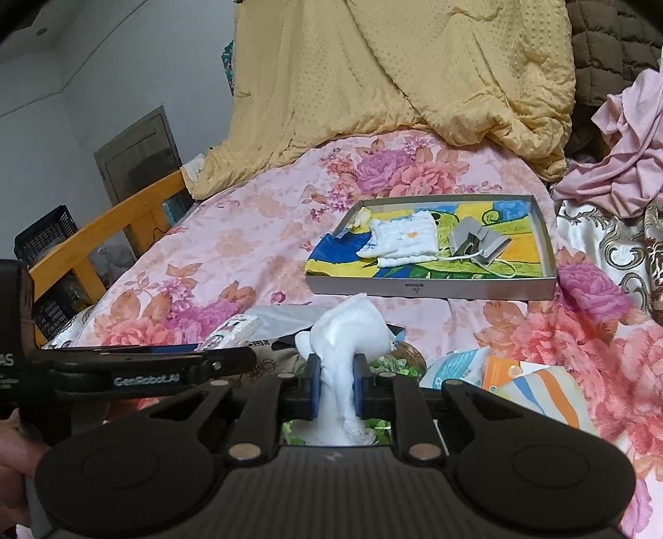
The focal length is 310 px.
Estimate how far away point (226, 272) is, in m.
0.50
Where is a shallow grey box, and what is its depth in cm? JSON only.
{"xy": [431, 287], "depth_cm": 38.2}
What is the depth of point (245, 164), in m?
0.81
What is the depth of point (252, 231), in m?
0.60
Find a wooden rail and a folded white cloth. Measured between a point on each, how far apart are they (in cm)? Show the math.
Wooden rail: at (116, 224), depth ~ 57.1 cm
Folded white cloth: at (403, 240), depth ~ 47.0 cm
Difference in the image plane ~ 62.3 cm
Depth difference = 57.1 - 47.0 = 10.1 cm
Straight-line distance = sqrt(difference in the image plane**2 + depth difference**2) = sqrt(62.3**2 + 10.1**2) = 63.1 cm
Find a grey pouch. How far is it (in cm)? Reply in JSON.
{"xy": [476, 242], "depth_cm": 39.5}
